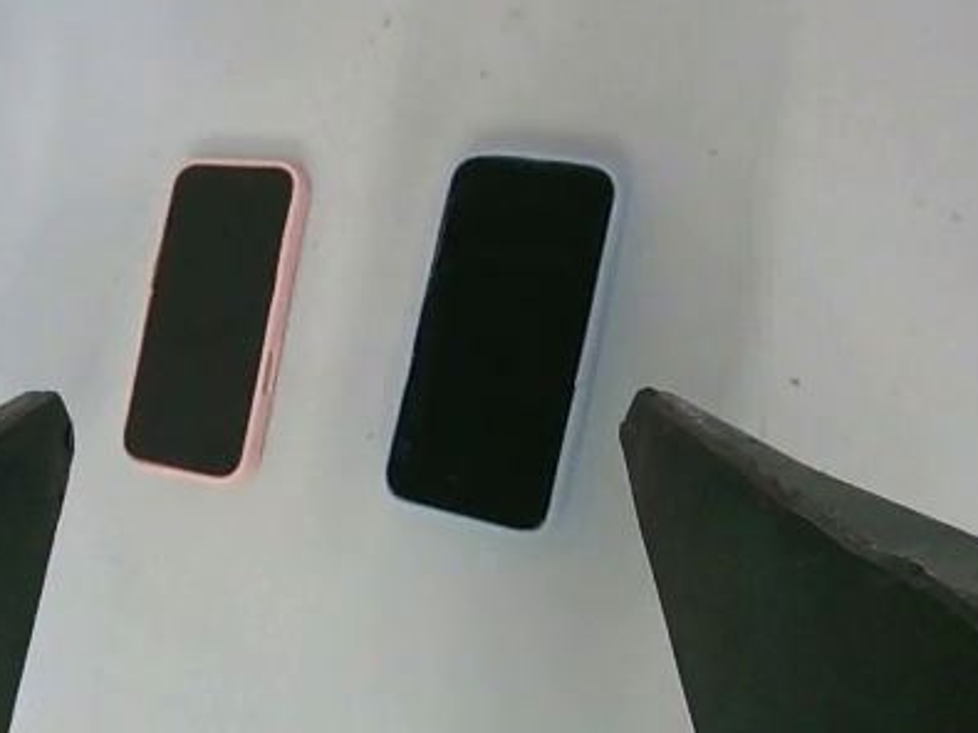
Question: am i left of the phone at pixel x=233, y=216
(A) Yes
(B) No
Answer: (B)

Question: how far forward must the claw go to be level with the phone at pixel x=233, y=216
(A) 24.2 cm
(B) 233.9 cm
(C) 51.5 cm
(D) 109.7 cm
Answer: (A)

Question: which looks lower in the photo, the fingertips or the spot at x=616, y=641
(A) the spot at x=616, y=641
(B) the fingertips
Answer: (A)

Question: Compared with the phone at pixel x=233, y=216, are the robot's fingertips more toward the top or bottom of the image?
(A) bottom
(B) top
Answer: (A)

